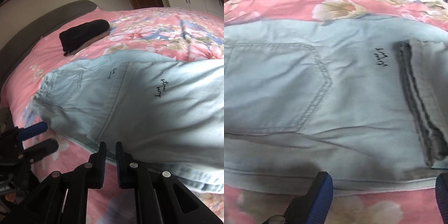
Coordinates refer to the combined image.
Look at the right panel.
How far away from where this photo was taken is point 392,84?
210mm

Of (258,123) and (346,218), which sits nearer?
(346,218)

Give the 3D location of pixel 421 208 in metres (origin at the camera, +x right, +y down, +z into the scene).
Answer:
(0.056, 0.066, 0.137)

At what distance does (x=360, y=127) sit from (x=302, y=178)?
59 millimetres

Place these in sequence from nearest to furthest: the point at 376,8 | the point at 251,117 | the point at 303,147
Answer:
1. the point at 303,147
2. the point at 251,117
3. the point at 376,8

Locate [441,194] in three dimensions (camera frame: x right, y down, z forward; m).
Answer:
(0.049, 0.040, 0.096)

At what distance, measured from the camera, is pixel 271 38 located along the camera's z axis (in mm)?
227

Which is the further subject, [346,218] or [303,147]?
[303,147]

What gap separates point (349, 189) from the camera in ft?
0.49

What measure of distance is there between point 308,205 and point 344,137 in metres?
0.08

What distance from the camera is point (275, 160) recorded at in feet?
0.50

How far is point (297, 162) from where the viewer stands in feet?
0.50

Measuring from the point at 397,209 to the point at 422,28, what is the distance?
0.690ft

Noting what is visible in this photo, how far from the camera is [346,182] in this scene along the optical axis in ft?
0.49

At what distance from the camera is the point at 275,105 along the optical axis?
18.9 cm

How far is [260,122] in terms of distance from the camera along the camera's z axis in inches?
7.03

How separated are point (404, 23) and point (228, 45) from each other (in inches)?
7.94
